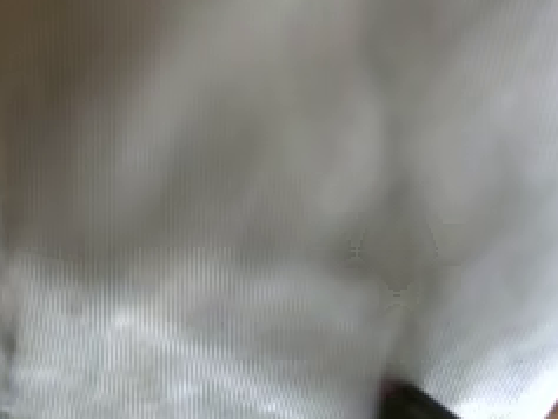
Could you work out the distance between the point at column 198, row 78 and the point at column 399, row 318? (in cm)
3.8 cm
Find the distance between the point at column 208, row 175 and the camera. (in cm)
8.6 cm
What's the range from the camera to the point at column 198, row 78? (in cm)
8.2 cm
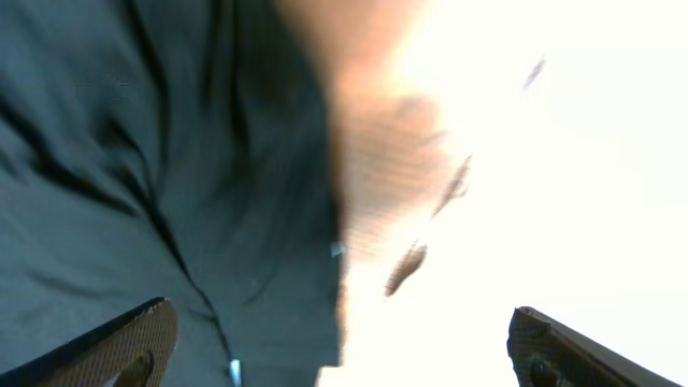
Could you work out the distance between the point at column 58, row 286 and the point at column 507, row 262? (in cm)
30.2 cm
Find the distance between the point at column 205, row 57 and the camera. (in cm)
17.2 cm
What's the range from the camera to the point at column 507, row 262? (in cm)
22.4 cm
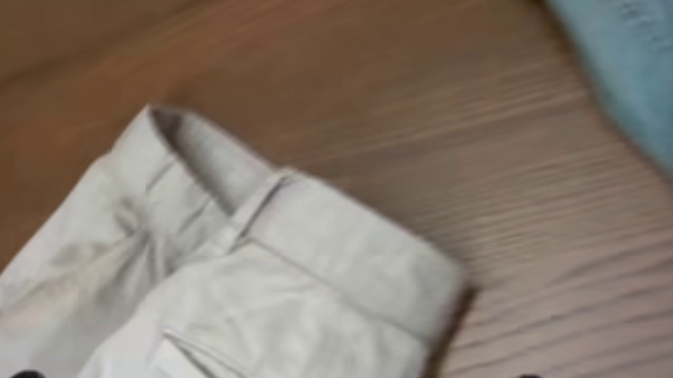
Could you work out the distance between the point at column 401, row 309 and the point at column 444, row 186? (in cm)
10.5 cm
Find the distance between the point at column 125, row 309 and the camera. (in cm)
39.2 cm
What's the range from the camera to the point at column 604, row 368? (in cm)
34.8 cm
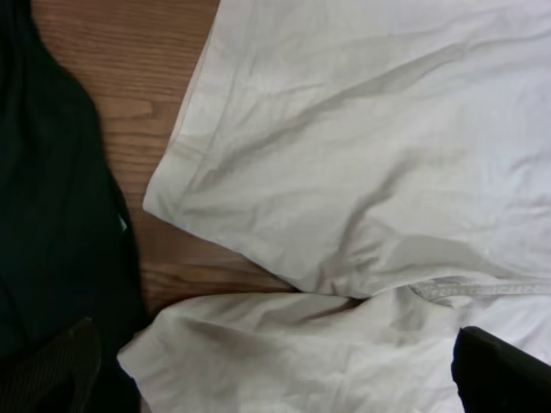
Could you work out the distance between the point at column 315, row 339 and the point at column 404, row 102? (in cm)
20.3 cm
Find the distance between the point at column 315, row 339 and the camera. (in cm)
29.4 cm
What's the range from the camera to the point at column 86, row 94? (in cm)
27.5 cm
